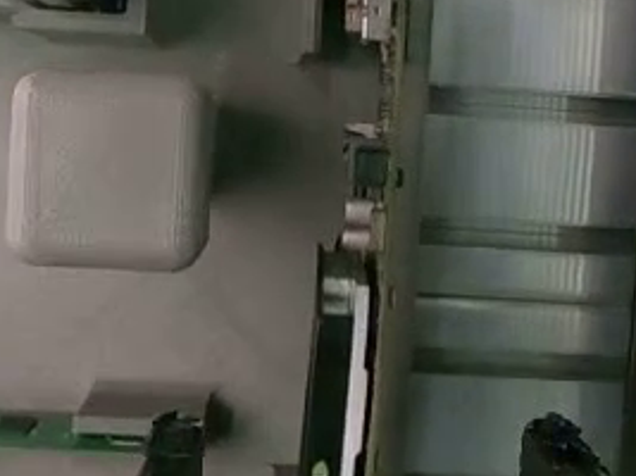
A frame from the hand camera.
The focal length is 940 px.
1. how far and which way, in camera directions (left/right, up/down, forward/back), is the gpu at column 365, row 272 from the holder at column 110, row 174? Report lengths in metres.
0.040 right, 0.022 down, 0.072 forward
2. Is the holder at column 110, row 174 narrow enough to fit in a gripper that opens to 0.07 m? Reply YES or NO.
YES
